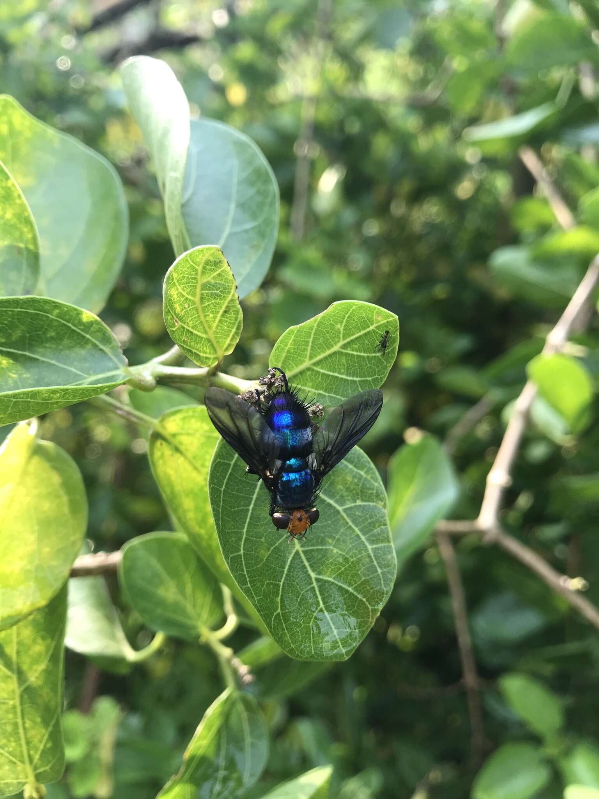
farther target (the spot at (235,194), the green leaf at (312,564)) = The spot at (235,194).
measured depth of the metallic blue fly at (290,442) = 106 mm.
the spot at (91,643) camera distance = 140 mm.
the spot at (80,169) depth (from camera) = 129 mm.
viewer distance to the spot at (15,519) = 106 mm.
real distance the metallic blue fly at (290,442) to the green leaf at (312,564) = 14 mm.
